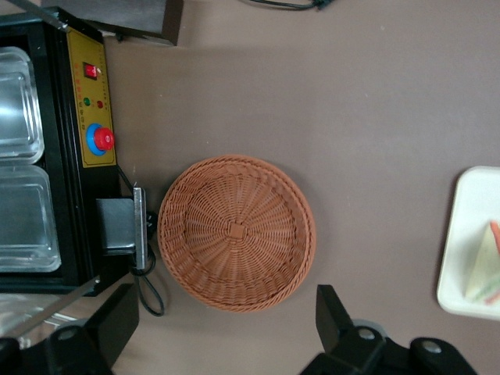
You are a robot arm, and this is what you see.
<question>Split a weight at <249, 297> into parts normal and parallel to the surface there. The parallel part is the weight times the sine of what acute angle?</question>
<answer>Approximately 55 degrees</answer>
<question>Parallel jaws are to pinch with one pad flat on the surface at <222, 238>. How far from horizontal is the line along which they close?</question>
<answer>Approximately 88 degrees</answer>
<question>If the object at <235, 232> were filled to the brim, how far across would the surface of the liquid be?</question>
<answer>Approximately 27.3cm</answer>
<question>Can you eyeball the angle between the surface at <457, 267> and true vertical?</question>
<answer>Approximately 90 degrees</answer>
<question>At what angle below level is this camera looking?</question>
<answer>Approximately 78 degrees</answer>
